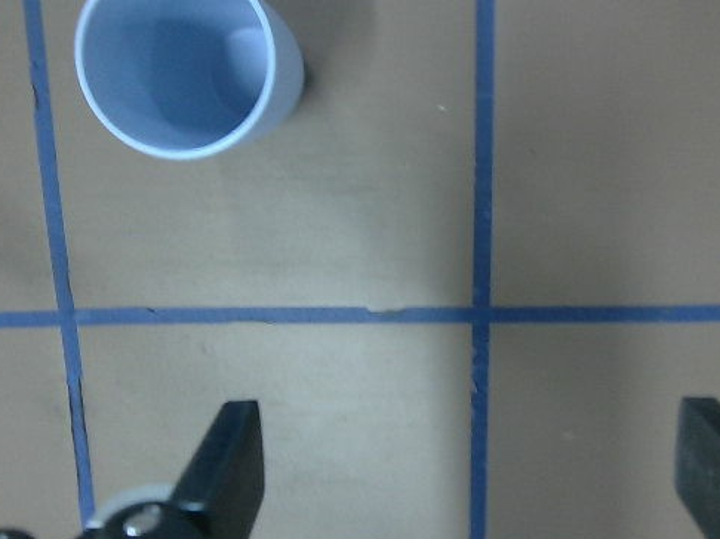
For this image, is the camera closer to the spot at pixel (288,502) or not, when compared with the spot at pixel (713,455)? (Y/N)
N.
How far off is the spot at pixel (665,282) from whoever took this picture? No need to be exact. Tell me briefly.
Looks like 359 millimetres.
From this vantage point, how far off is the spot at pixel (243,165)? No need to be exact. Tell me briefly.
377 millimetres.
Say the depth of the spot at pixel (277,171). No need to be exact. Answer in a sentence.
It's 375 millimetres away.
